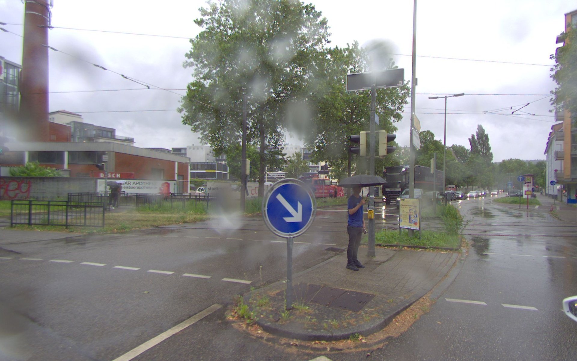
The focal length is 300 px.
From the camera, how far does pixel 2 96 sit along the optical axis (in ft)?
132

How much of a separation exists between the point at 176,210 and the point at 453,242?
13.9m

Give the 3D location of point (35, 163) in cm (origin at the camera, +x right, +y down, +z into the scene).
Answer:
(-2022, -146, 2340)

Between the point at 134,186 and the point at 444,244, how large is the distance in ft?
74.8

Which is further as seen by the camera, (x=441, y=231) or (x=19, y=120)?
(x=19, y=120)

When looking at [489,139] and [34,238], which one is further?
[489,139]

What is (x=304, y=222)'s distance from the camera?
361 centimetres

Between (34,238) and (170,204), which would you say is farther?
(170,204)

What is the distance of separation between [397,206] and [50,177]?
24.1 meters

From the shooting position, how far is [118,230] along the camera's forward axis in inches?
422

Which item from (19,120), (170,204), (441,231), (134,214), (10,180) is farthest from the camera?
(19,120)

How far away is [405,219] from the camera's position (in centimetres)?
878

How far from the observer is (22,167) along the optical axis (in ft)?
72.9

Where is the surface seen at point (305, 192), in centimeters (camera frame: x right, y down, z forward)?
(18, 11, 362)

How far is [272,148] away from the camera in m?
23.2

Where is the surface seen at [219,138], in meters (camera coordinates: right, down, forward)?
(-6.08, -3.66, 25.41)

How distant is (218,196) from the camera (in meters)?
23.6

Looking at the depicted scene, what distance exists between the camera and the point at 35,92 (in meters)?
45.7

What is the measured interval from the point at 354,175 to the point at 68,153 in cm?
3801

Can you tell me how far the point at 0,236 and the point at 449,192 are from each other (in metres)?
28.0

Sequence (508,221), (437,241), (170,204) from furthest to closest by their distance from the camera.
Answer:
(508,221)
(170,204)
(437,241)

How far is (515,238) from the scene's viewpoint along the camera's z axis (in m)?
29.2

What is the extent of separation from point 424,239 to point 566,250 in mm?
3704
